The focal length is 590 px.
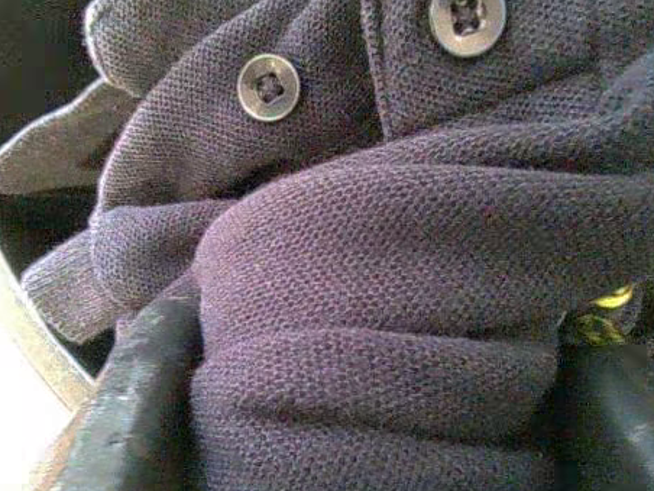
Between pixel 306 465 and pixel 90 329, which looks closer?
pixel 306 465

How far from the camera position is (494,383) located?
0.065m

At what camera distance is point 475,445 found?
6.7 cm

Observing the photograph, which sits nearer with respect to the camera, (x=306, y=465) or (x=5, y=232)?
(x=306, y=465)

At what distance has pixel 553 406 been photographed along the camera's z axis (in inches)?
3.16

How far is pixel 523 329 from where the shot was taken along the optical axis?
0.071m

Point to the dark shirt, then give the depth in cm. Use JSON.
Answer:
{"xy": [414, 290], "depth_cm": 6.6}

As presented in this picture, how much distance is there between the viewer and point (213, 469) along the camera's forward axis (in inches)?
2.57

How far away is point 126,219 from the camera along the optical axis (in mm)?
100

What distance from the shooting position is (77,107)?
0.123 m

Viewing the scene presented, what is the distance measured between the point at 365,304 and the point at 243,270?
0.054ft

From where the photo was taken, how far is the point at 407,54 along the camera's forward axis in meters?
0.076

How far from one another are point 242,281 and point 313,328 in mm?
12

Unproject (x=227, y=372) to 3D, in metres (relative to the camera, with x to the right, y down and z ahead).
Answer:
(-0.011, 0.015, 0.066)

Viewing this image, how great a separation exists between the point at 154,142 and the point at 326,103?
30 mm

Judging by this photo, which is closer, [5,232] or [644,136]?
[644,136]

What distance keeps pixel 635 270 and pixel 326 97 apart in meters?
0.047

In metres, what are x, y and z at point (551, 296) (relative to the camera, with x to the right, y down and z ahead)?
(0.026, 0.006, 0.068)
